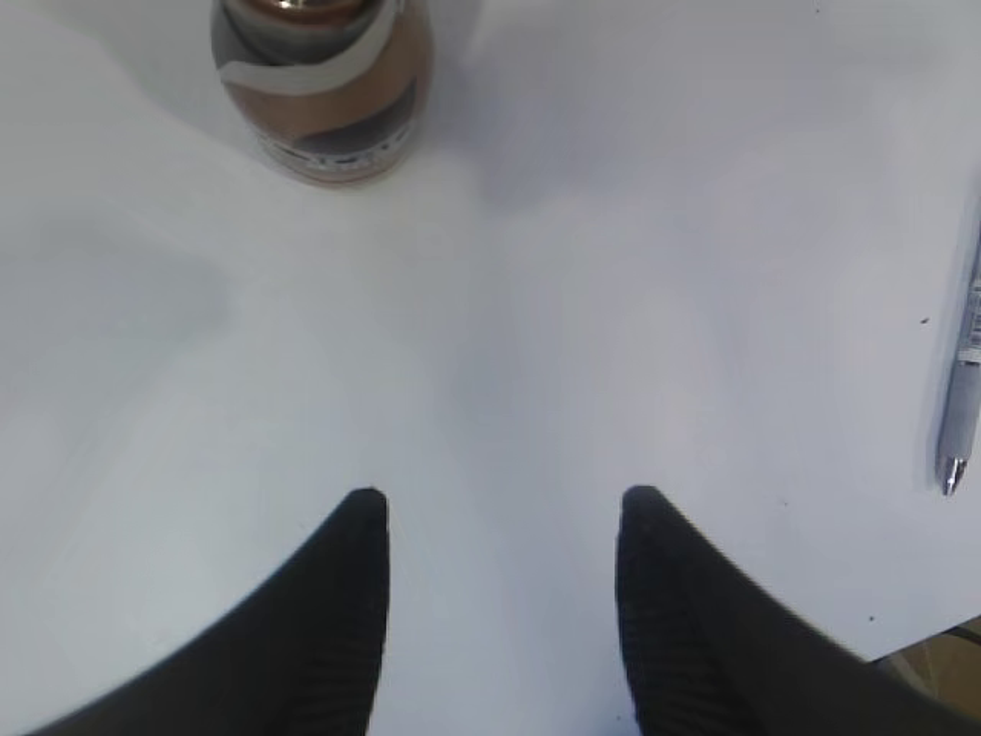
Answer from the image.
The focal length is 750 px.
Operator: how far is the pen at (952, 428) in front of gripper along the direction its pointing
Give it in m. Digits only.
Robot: 0.178
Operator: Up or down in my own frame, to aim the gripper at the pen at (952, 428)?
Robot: down
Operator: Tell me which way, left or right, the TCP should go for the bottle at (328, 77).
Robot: left
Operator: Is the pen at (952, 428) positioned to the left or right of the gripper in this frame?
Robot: right
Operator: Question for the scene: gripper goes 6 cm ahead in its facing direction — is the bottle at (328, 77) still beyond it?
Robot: Yes
